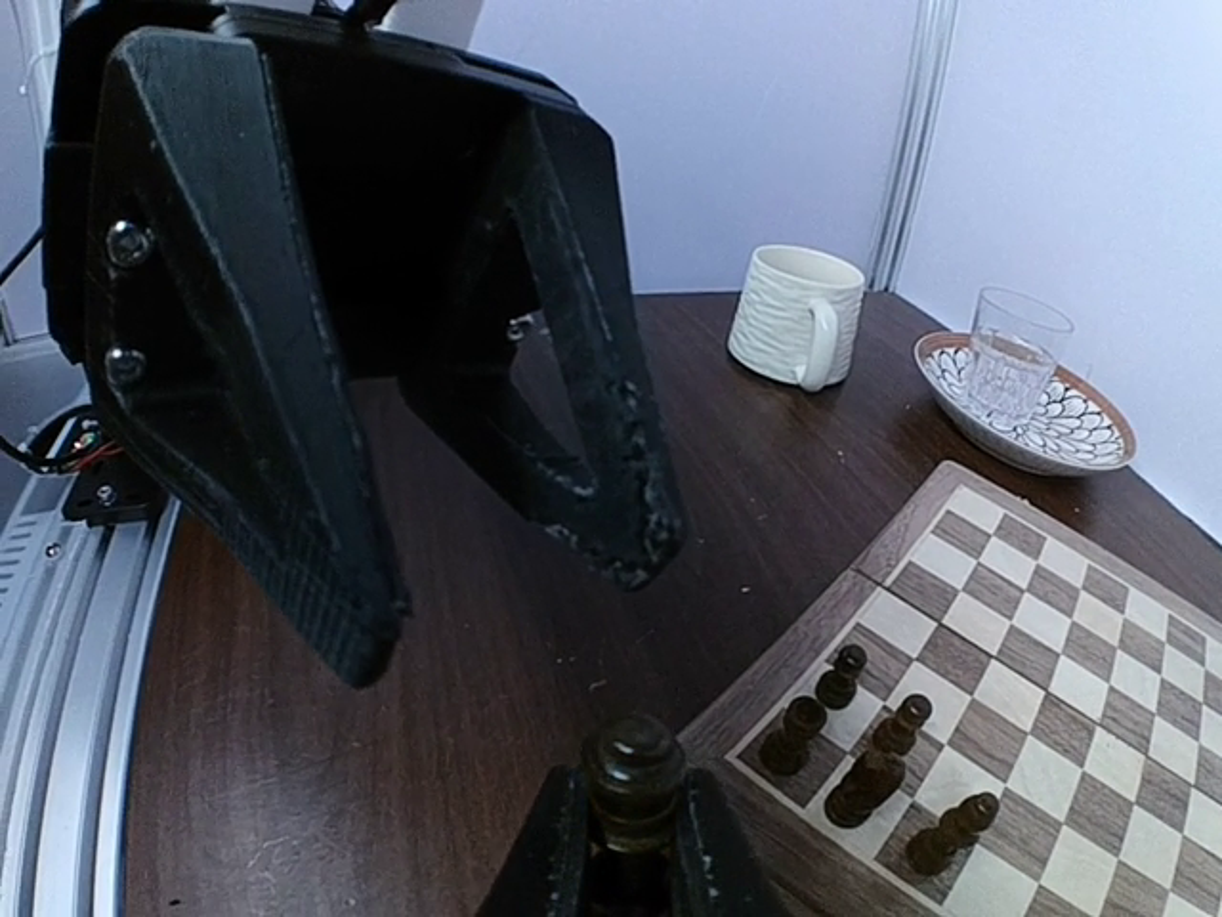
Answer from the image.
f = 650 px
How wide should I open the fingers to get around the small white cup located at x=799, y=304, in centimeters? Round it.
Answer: Just about 9 centimeters.
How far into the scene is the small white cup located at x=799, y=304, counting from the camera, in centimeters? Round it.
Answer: Its depth is about 45 centimeters.
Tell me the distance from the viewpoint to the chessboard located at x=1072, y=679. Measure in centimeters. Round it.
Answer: The depth is 24 centimeters.
